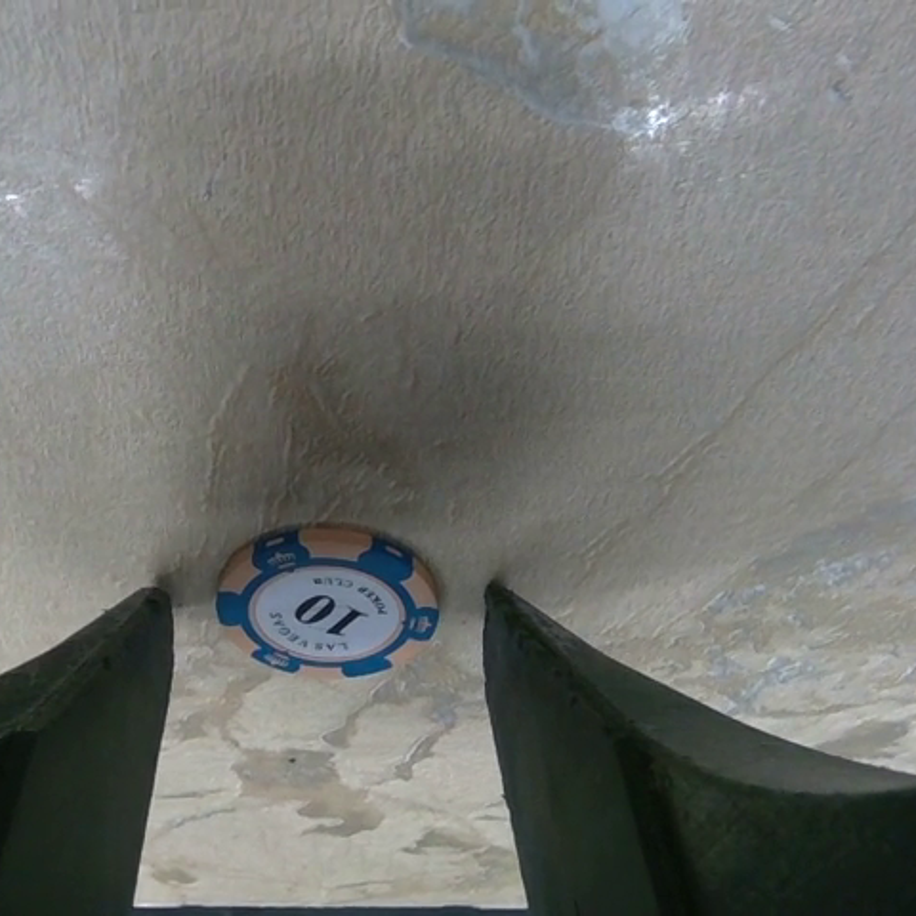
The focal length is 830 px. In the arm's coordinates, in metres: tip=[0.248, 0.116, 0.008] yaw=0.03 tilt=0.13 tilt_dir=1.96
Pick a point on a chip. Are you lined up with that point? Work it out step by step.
Chip: pixel (325, 600)
Spot straight below the gripper: (327, 612)
Gap right in the picture: about 0.000 m
Gap up in the picture: about 0.003 m
Picture right, in the arm's axes = (cos(yaw), sin(yaw)) = (cos(0.03), sin(0.03)) = (1.000, 0.030)
Picture up, in the arm's axes = (-sin(yaw), cos(yaw)) = (-0.030, 1.000)
Move = gap right * picture right + gap up * picture up = 0.000 * (1.000, 0.030) + 0.003 * (-0.030, 1.000) = (0.000, 0.003) m
New position = tip + move = (0.248, 0.116) + (0.000, 0.003) = (0.248, 0.119) m
Distance to move = sqrt(0.000^2 + 0.003^2) = 0.003 m
Lined up (within 0.02 m)? 0.003 < 0.02, so yes
